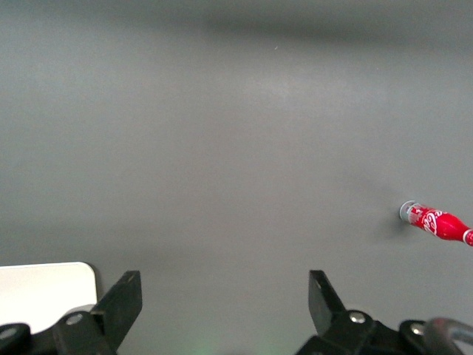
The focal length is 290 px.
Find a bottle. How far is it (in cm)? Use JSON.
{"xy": [440, 223], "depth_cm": 52.0}
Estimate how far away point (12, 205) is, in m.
0.57
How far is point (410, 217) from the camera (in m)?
0.61
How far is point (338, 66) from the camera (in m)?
0.59
